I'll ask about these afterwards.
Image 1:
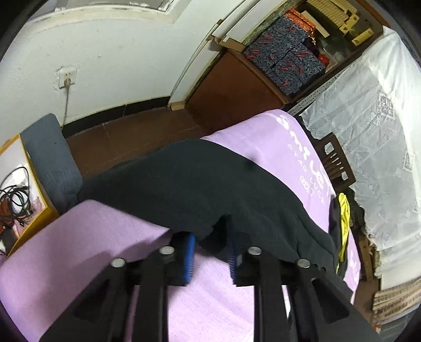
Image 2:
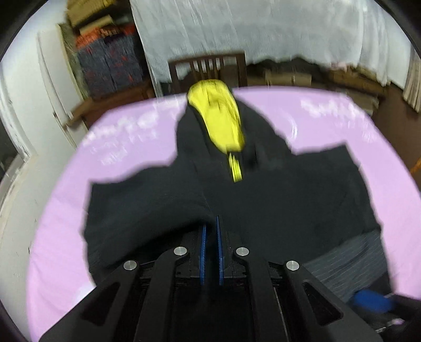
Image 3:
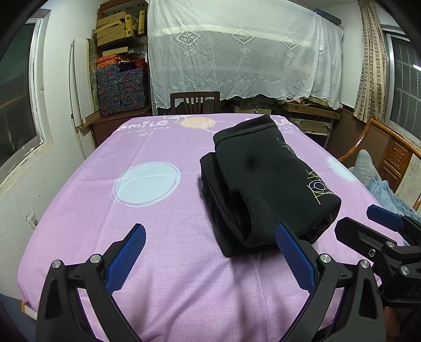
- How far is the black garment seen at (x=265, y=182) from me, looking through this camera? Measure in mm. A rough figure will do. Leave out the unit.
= 207
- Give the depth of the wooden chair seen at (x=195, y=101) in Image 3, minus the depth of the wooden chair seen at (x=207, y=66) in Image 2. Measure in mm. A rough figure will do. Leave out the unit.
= 424
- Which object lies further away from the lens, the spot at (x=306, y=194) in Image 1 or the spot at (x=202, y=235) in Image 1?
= spot at (x=306, y=194) in Image 1
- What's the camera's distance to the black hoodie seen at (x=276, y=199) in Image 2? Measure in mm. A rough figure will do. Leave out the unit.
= 180
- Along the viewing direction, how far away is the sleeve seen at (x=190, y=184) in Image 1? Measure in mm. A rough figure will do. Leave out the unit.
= 145
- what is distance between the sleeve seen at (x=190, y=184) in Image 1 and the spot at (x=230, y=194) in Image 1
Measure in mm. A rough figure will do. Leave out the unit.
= 42
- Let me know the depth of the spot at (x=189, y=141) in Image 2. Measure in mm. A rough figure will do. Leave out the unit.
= 249
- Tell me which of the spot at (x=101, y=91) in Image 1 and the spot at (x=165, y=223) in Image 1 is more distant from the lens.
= spot at (x=101, y=91) in Image 1
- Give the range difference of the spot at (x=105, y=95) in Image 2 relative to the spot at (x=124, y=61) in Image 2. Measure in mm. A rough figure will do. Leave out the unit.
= 160
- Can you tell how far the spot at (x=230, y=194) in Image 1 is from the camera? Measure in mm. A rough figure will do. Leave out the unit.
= 160
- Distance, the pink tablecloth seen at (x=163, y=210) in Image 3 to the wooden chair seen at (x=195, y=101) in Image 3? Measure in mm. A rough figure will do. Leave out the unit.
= 959
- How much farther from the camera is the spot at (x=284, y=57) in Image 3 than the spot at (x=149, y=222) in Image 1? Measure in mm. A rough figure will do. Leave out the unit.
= 878
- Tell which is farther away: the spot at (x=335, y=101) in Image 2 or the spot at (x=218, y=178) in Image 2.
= spot at (x=335, y=101) in Image 2
